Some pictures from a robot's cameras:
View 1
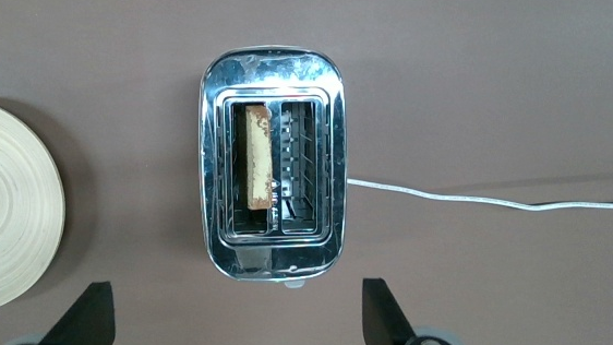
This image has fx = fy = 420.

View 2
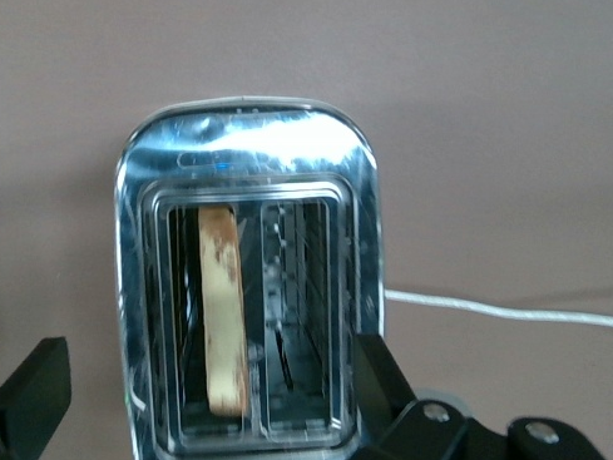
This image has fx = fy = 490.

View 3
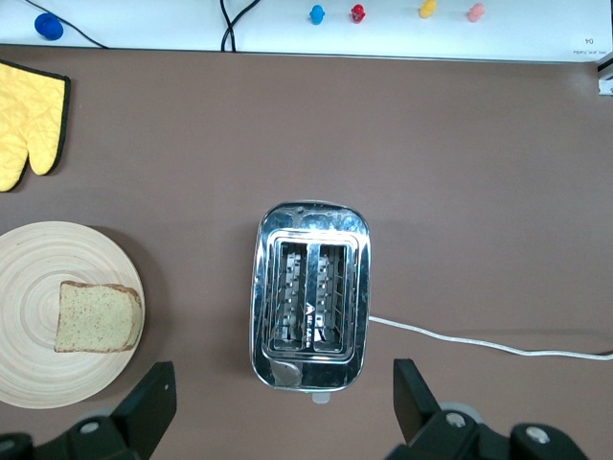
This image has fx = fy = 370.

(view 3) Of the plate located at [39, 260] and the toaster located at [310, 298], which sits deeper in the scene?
the plate
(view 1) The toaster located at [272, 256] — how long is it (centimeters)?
25.1 cm
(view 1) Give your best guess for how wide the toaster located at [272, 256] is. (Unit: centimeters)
15.9 cm
